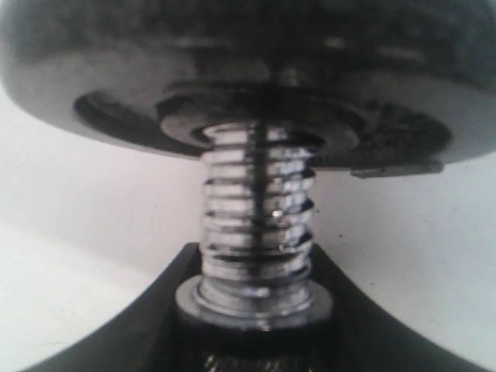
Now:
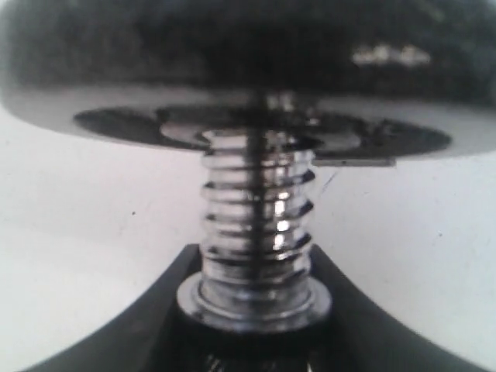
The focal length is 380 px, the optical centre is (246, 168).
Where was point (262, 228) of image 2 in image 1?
moved
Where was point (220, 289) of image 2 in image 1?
moved
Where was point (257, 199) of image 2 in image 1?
moved
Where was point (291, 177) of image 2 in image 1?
moved
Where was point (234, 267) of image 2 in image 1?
moved
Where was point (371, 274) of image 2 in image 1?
[479, 243]
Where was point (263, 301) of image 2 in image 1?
moved
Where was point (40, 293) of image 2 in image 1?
[73, 190]
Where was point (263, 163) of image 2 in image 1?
moved
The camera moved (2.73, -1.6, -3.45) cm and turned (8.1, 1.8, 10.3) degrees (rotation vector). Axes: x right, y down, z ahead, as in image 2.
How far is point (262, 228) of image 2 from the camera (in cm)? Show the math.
In image 1: it moved, so can't triangulate
Estimated depth ≈ 7.3 cm
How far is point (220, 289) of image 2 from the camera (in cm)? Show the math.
In image 1: it moved, so can't triangulate
Estimated depth ≈ 7.6 cm
